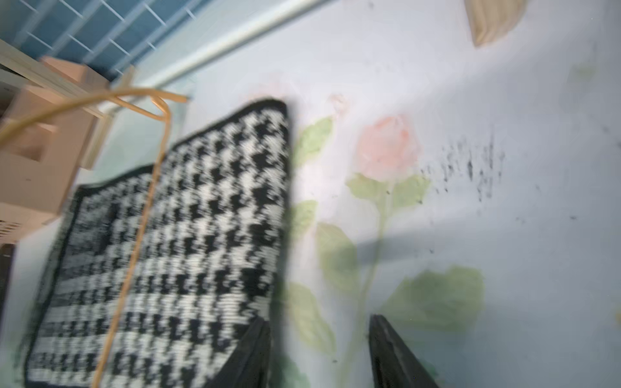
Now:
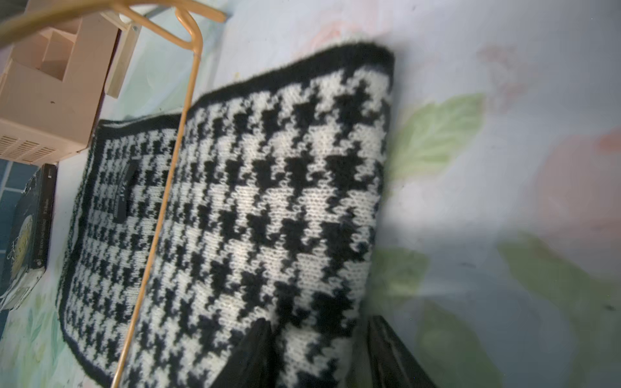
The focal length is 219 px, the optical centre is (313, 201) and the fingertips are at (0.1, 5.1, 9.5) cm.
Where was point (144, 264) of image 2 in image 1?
[124, 278]
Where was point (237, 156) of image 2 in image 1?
[199, 170]
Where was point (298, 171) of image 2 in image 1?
[239, 167]
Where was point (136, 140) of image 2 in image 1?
[115, 189]
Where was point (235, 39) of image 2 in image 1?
[196, 111]
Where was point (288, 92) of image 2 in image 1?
[228, 128]
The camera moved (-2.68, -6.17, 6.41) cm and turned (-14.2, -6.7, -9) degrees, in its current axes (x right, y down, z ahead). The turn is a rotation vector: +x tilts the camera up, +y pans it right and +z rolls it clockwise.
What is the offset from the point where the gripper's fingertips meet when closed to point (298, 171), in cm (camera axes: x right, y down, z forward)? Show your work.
Match in image 1: (239, 167)
Lens distortion: small
Corrected for the turn = (239, 167) rotated by (14.2, 6.7, 9) degrees = (273, 100)
Disparity in y = 100 - 171 = -71 px
Pixels from centre = 100 - 201 = -101 px
Depth = (focal length * move down - pixels from centre * move ahead) / disparity = (219 * (-6.17) - (-101) * 6.41) / (-71) = (-1351.23 - (-647.41)) / (-71) = -703.82 / (-71) = 9.9 cm
Right of the camera = (x - centre x) * depth / focal length = (298 - 313) * 9.9 / 219 = -0.7 cm
Down from the camera = (y - centre y) * depth / focal length = (171 - 201) * 9.9 / 219 = -1.4 cm
From the fingertips = (right, down, depth) - fingertips = (-0.7, -1.4, 9.9) - (0.1, 5.1, 9.5) = (-0.8, -6.5, 0.4) cm
Between the fingers? no
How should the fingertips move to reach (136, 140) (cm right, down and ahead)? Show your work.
Match in image 1: (115, 189)
Lens distortion: small, but non-square pixels can throw off triangulation
Depth by eye ≈ 22.0 cm
Right of the camera ≈ -17.9 cm
Down from the camera ≈ -5.7 cm
From the fingertips = (right, down, depth) - fingertips = (-17.9, -5.7, 22.0) - (0.1, 5.1, 9.5) = (-18.0, -10.8, 12.5) cm
Between the fingers? no
